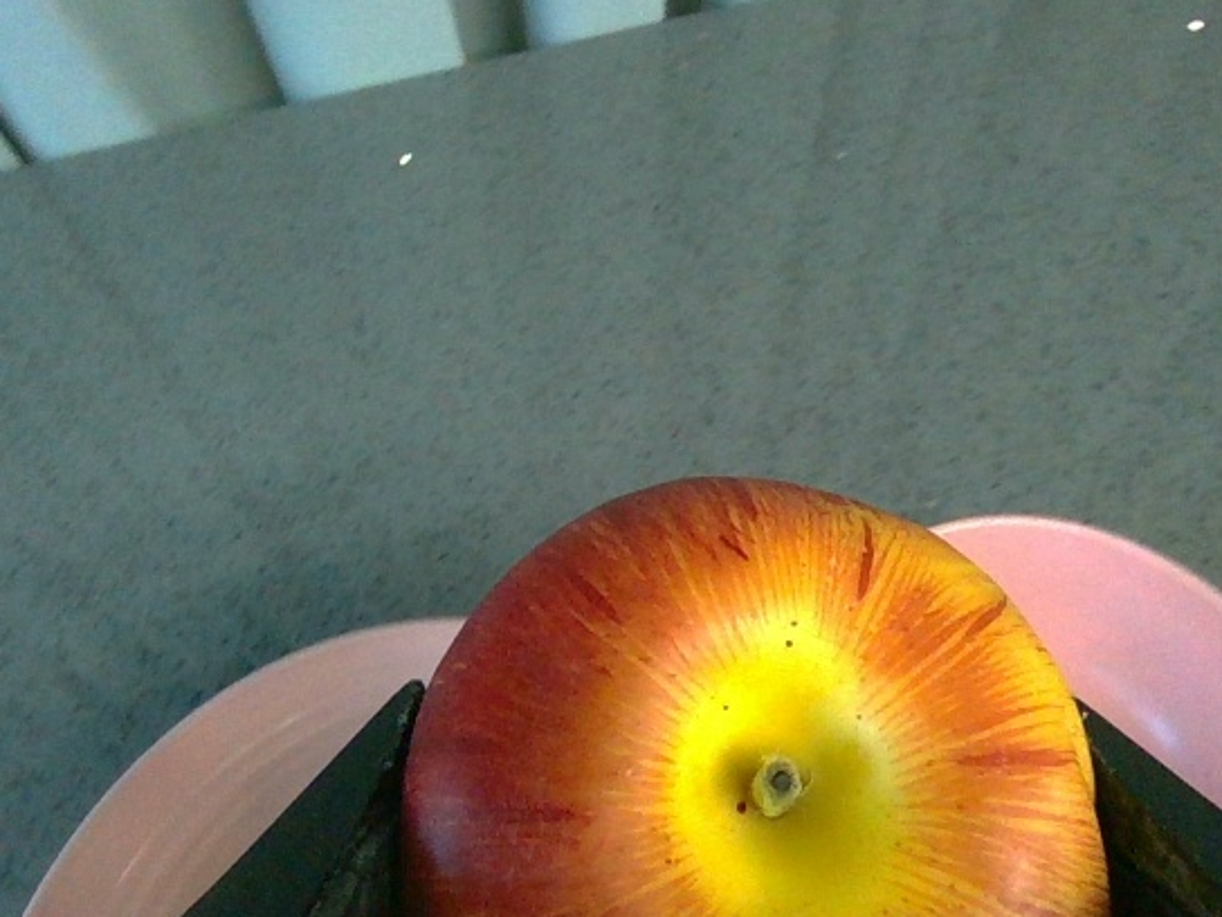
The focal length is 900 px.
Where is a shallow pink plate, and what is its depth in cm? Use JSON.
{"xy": [1180, 668], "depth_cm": 23.3}
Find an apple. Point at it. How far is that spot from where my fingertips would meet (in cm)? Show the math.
Where the fingertips would meet: at (711, 696), depth ≈ 10.2 cm
Apple: at (751, 774), depth ≈ 7.7 cm
Ahead = object depth - fingertip depth = 7.7 - 10.2 = -2.5 cm
Right of the fingertips ≈ 0.1 cm
Down from the fingertips ≈ 0.1 cm
Distance = √(ahead² + right² + down²) = √((-2.5)² + 0.1² + 0.1²) = 2.5 cm
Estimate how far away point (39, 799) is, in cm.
25.2
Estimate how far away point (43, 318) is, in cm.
35.4
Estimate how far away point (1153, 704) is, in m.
0.241
